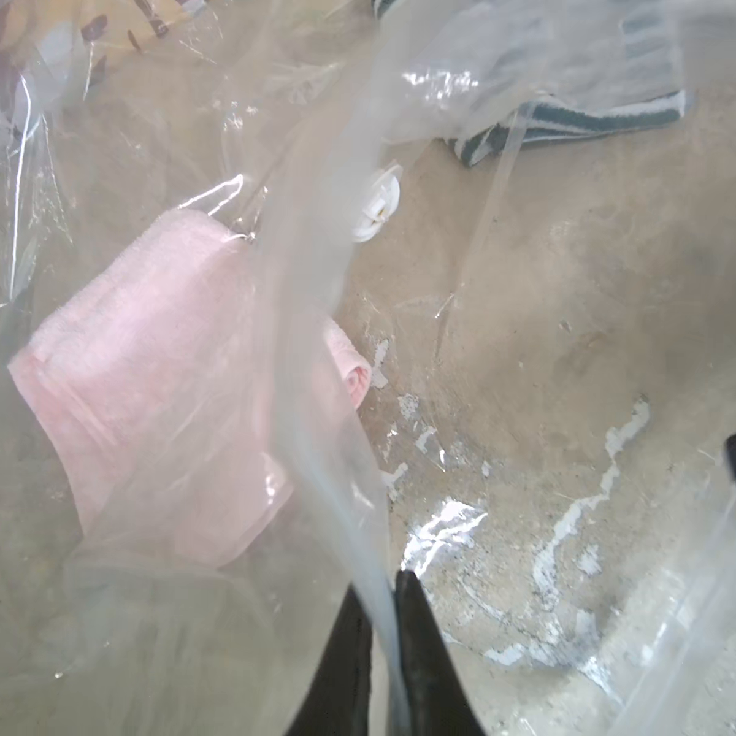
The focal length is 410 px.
Where is the bagged pink towel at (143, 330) left-right relative to the gripper fingers, and how far, in m?
=> Roughly 0.156 metres to the left.
How far forward, along the gripper's axis, is the bagged pink towel from the tips of the jaws, in m?
=> Something like 0.181 metres.
